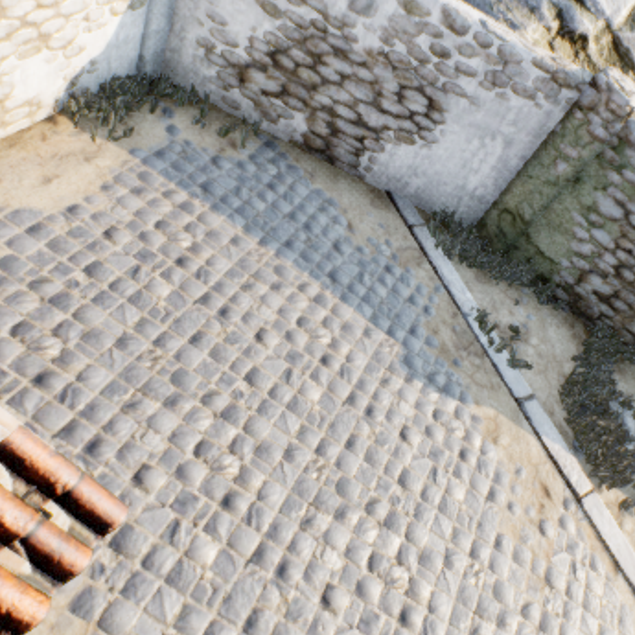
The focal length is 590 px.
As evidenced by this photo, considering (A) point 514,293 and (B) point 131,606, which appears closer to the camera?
(B) point 131,606

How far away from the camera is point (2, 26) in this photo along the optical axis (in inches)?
244

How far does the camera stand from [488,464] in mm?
6966

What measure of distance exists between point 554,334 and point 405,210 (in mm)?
3071

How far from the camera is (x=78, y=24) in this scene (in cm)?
703

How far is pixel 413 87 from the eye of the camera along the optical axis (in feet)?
26.2

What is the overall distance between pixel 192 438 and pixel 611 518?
17.2ft

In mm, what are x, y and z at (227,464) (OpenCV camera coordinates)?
(-820, 1410, 5892)

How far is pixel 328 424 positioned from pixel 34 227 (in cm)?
371

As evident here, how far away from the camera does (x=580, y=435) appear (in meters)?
7.65

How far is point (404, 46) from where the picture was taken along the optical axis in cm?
762

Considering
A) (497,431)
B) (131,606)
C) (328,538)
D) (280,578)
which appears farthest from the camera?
(497,431)

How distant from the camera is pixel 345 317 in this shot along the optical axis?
7.51 metres

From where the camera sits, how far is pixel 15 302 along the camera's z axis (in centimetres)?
613

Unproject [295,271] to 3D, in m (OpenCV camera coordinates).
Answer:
(-0.24, -0.59, 7.66)

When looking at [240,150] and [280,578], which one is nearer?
[280,578]

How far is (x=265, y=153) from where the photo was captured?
8.78 meters

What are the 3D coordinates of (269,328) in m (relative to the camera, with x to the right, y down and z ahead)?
(-0.51, 0.13, 6.99)

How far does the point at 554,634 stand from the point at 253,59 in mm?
8039

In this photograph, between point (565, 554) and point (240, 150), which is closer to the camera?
point (565, 554)

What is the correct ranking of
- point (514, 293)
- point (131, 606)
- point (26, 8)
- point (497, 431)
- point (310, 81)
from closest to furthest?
point (131, 606) < point (26, 8) < point (497, 431) < point (310, 81) < point (514, 293)

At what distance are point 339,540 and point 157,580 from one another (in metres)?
1.66

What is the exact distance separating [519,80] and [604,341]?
4276 mm
